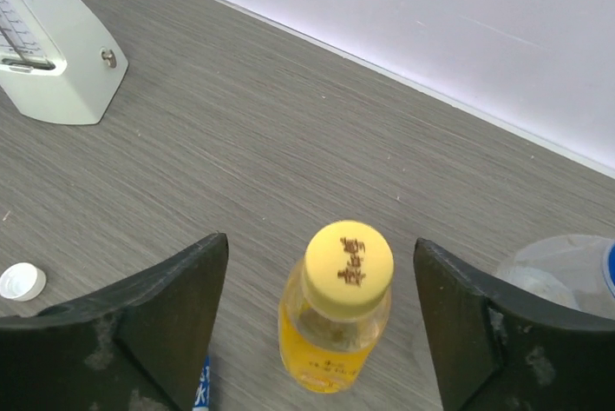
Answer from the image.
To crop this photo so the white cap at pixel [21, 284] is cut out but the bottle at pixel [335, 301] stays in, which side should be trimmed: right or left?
Left.

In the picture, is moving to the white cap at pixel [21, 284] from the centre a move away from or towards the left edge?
Towards.

